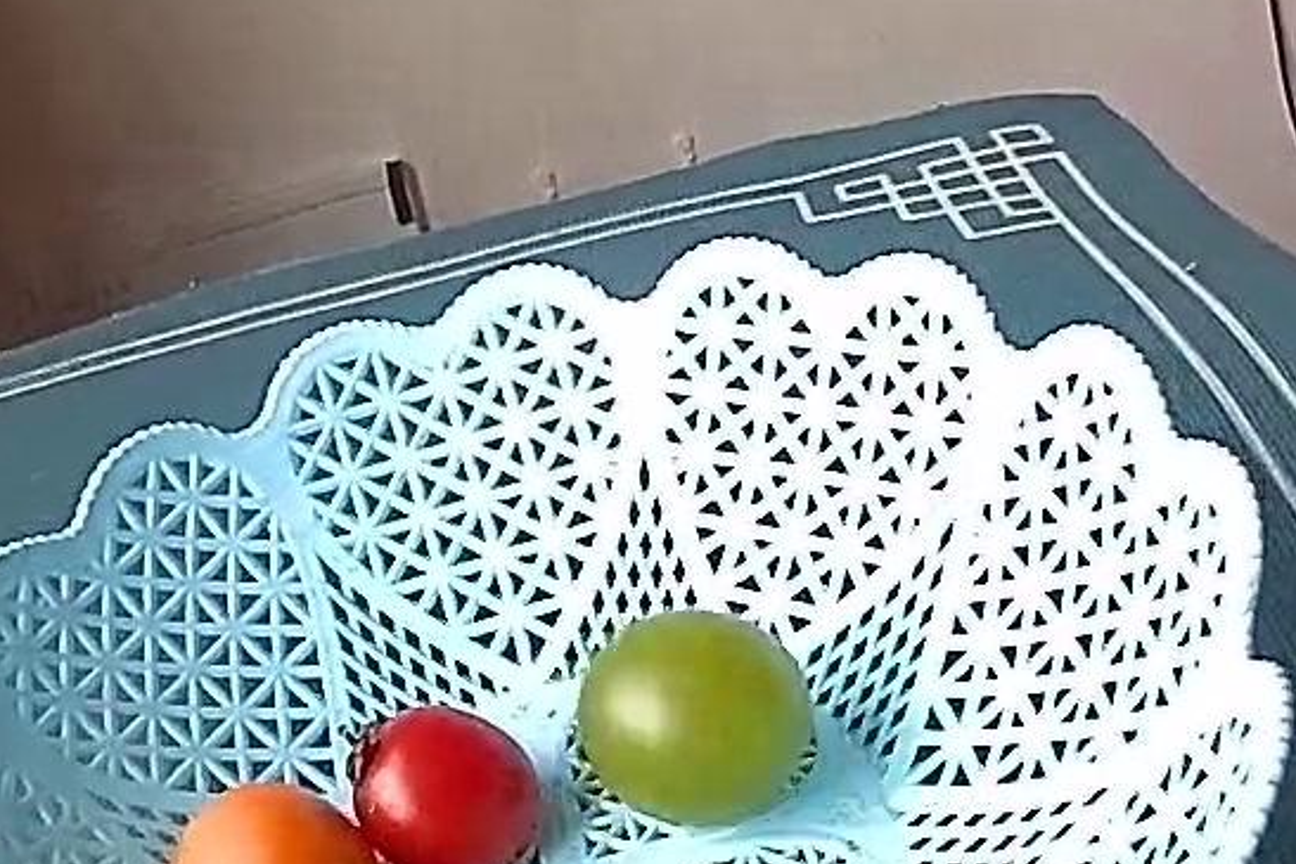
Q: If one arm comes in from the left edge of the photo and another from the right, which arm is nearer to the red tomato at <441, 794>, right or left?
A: Left.
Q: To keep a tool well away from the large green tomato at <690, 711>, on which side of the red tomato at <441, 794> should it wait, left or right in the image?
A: Left.
